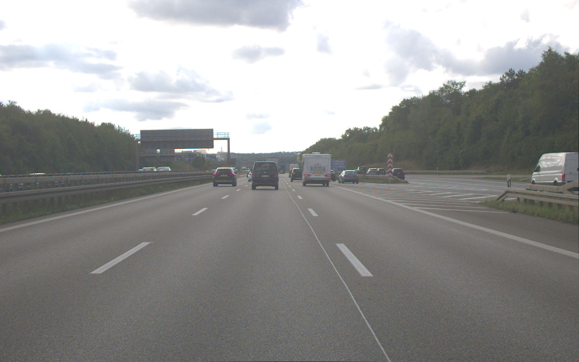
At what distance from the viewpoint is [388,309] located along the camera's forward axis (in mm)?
11011

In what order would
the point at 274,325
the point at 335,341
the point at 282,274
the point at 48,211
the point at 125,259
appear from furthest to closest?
1. the point at 48,211
2. the point at 125,259
3. the point at 282,274
4. the point at 274,325
5. the point at 335,341

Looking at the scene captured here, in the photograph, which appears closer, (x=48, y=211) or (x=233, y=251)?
(x=233, y=251)

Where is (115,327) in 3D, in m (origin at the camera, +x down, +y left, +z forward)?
(1.41, 1.62, 9.75)

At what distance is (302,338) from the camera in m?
9.30

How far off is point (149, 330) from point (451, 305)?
3.59 m

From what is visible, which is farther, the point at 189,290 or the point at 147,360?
the point at 189,290

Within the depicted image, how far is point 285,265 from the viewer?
16.0 meters

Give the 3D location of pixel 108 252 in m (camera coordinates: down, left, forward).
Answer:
(1.31, 3.12, 18.01)

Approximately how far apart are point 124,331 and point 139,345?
2.88ft

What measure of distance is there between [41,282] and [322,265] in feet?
14.8

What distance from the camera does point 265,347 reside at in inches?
343

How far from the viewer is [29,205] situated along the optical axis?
107 feet

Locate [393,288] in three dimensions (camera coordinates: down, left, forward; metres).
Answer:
(1.40, -1.34, 13.06)

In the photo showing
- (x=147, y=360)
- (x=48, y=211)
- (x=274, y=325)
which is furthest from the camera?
(x=48, y=211)

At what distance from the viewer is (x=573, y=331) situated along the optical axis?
9728mm

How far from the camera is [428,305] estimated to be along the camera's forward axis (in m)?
11.5

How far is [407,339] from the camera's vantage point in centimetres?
932

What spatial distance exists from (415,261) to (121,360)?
30.6ft

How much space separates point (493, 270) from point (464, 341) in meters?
6.69

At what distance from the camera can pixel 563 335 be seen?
372 inches

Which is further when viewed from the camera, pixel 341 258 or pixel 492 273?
pixel 341 258

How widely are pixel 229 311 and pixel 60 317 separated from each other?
5.71 ft
